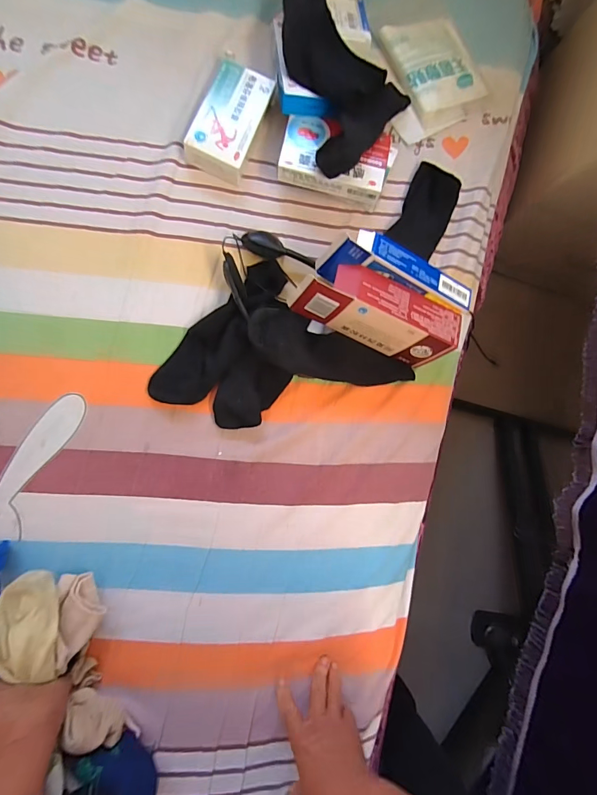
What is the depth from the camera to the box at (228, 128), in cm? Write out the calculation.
Opposite edges: (252, 69), (206, 171)
Physical size across the view ≈ 14.3 cm
Apparent size = √((252 - 206)² + (171 - 69)²) = 112 px
Focal length ≈ 380 px
Distance = focal length · physical size / apparent size = 380 · 14.3 / 112 = 48.5 cm
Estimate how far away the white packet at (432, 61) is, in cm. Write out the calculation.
Opposite edges: (410, 23), (455, 108)
Physical size across the view ≈ 13.7 cm
Apparent size = √((455 - 410)² + (108 - 23)²) = 96 px
Distance = focal length · physical size / apparent size = 380 · 13.7 / 96 = 54.2 cm
